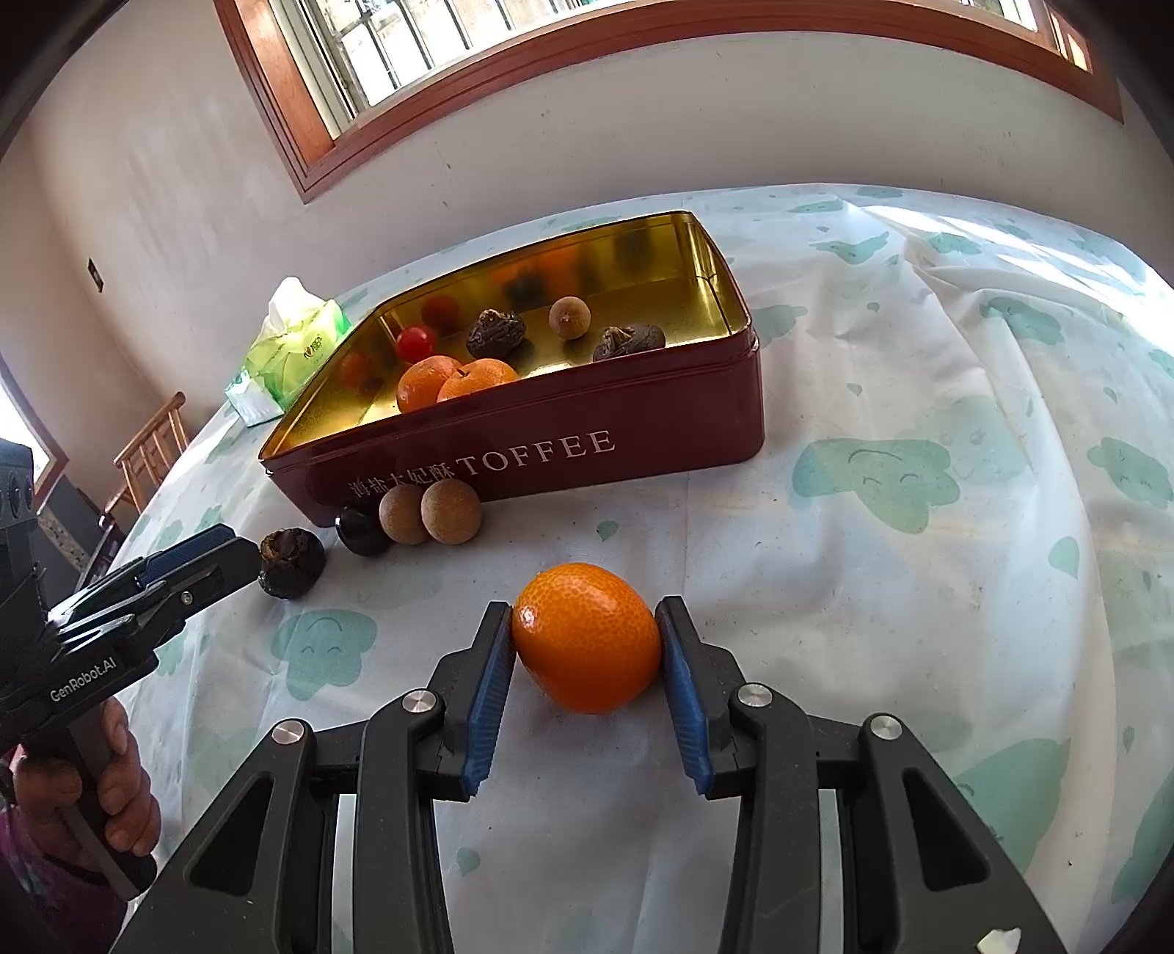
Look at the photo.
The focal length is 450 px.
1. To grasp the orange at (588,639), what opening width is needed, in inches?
1.3 in
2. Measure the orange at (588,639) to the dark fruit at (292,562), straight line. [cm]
About 14.8 cm apart.
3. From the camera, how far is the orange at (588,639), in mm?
Depth: 100 mm.
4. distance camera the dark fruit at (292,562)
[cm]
Estimated at 16.9 cm.
